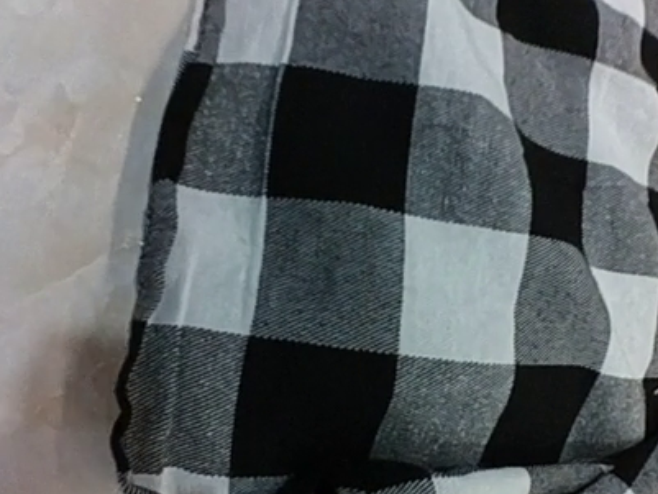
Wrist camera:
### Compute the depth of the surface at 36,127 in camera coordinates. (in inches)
6 in.

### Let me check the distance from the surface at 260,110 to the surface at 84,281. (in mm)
70 mm.

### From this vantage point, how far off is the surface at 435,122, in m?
0.16 m.

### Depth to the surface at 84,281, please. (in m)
0.15 m.

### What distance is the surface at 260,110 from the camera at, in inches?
6 in.

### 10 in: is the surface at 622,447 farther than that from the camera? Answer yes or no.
No.

